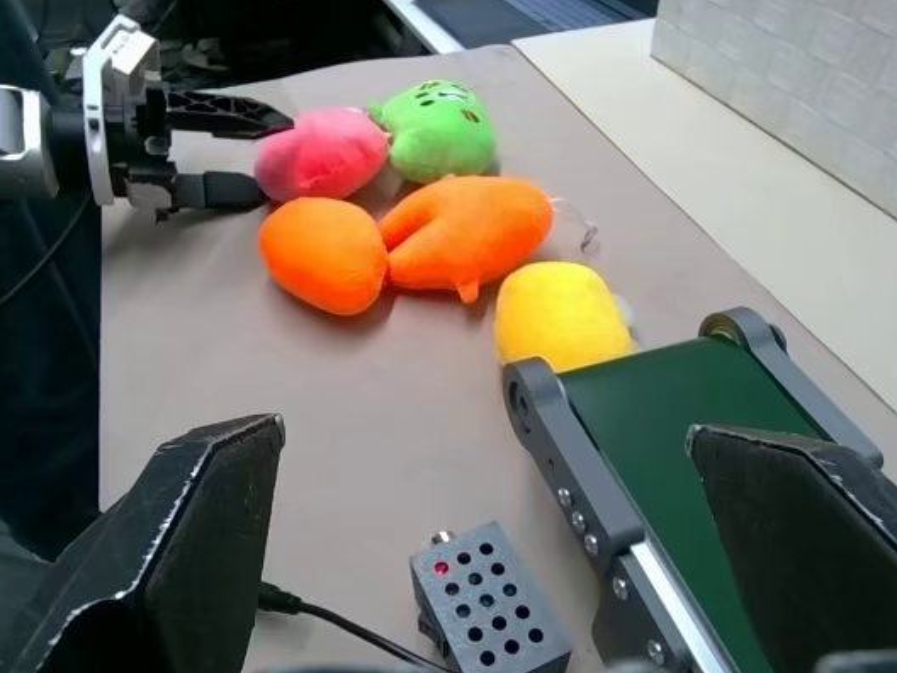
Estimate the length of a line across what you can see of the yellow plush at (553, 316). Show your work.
Physical span ~ 6.5 cm
Endpoints: (494, 332), (616, 300)
Span in the image = sqrt((616 - 494)**2 + (332 - 300)**2) = 126 px
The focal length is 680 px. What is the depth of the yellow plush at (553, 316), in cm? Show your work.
Distance = focal length * physical span / span in the image = 680 * 6.5 / 126 = 35.1 cm
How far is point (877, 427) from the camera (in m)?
0.335
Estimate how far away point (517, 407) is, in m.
0.288
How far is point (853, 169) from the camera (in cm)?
46.2
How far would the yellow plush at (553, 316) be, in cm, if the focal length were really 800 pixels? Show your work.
Distance = focal length * physical span / span in the image = 800 * 6.5 / 126 = 41.3 cm
